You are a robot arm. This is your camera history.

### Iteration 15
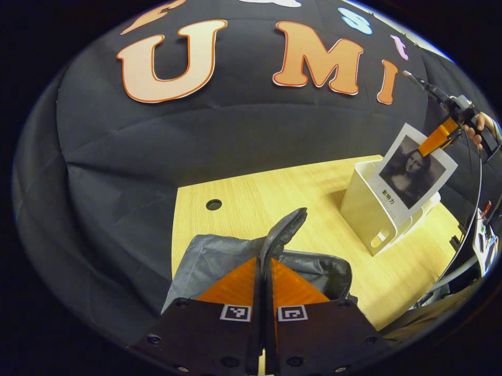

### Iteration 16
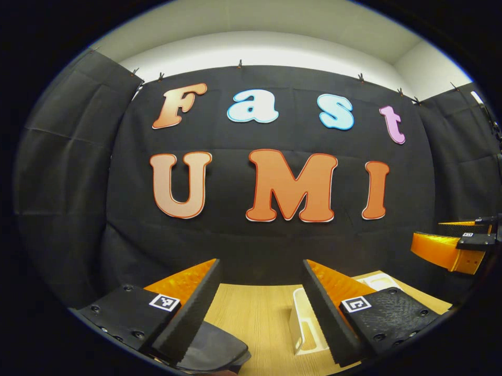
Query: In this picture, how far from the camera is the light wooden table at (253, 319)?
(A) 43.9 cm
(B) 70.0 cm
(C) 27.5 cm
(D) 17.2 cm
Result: A
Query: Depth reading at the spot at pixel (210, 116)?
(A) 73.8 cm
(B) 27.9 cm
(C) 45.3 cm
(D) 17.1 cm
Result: A
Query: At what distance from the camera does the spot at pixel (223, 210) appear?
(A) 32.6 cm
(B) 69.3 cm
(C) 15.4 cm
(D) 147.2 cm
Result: B
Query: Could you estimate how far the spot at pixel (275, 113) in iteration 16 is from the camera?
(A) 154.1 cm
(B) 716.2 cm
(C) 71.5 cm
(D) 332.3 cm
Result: C
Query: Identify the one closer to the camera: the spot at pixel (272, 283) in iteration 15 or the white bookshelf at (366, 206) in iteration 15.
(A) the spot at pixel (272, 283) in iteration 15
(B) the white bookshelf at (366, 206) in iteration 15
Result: A
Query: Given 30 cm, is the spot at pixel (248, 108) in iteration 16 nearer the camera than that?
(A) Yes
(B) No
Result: B
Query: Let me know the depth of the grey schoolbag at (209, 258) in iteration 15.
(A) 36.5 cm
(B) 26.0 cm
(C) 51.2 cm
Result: A
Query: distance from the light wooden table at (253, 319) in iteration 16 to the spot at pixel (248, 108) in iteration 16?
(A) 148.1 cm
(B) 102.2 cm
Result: B
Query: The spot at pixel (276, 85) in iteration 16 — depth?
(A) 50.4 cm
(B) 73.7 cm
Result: B
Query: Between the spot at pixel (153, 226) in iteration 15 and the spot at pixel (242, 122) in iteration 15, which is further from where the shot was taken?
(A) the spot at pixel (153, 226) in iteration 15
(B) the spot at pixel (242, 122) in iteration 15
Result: A
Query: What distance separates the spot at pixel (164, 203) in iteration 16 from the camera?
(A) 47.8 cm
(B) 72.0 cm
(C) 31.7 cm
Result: B
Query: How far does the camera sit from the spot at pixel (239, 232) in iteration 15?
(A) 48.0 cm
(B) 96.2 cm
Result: A
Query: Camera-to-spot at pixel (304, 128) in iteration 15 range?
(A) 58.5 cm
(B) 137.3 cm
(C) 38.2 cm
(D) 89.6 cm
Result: A
